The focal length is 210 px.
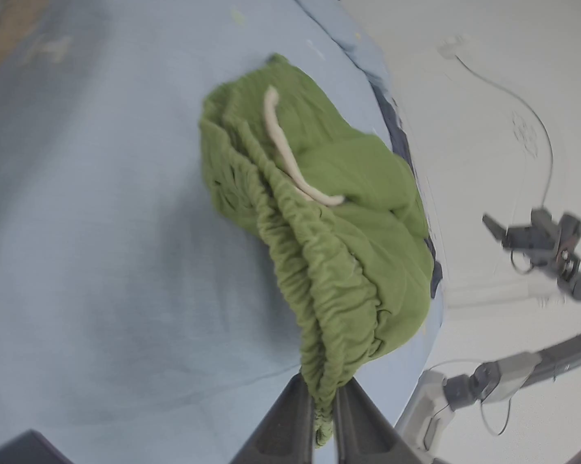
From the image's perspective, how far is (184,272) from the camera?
10.4 cm

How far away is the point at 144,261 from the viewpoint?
91 millimetres

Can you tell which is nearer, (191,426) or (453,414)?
(191,426)

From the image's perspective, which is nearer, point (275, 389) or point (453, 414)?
point (275, 389)

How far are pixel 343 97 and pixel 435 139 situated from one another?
0.756 meters

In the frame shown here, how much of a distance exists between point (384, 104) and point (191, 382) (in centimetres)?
83.7

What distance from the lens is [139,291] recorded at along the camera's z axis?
86mm

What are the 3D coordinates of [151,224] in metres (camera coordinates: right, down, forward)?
(-0.070, -0.006, 0.099)

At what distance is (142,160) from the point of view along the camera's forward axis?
101mm

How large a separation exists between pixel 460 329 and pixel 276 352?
2.973 ft

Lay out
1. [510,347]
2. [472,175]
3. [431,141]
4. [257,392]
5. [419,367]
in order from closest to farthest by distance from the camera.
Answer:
[257,392], [419,367], [510,347], [472,175], [431,141]

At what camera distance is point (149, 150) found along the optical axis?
0.345 ft

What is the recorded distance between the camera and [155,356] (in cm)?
8.0

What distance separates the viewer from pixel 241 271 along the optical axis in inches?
5.04

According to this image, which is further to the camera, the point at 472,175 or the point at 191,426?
the point at 472,175

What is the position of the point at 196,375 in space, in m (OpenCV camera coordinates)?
(-0.050, 0.070, 0.089)

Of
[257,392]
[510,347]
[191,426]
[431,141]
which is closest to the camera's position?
[191,426]

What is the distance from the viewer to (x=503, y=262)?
1.874 feet

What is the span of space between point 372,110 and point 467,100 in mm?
699

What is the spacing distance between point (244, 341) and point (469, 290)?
3.101ft

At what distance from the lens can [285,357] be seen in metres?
0.129

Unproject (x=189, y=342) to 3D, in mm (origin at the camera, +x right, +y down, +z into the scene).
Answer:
(-53, 54, 93)
